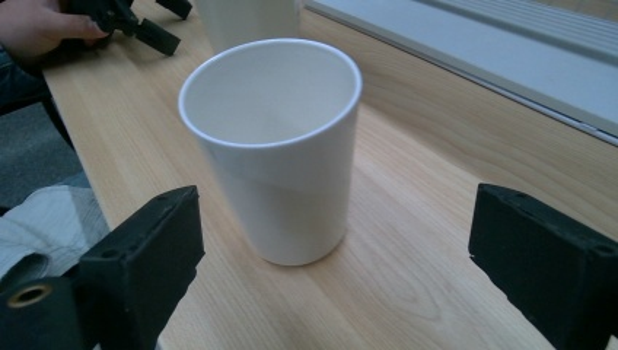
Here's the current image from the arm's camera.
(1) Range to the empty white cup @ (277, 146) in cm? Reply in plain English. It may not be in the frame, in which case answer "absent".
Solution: Close to 10.6 centimetres.
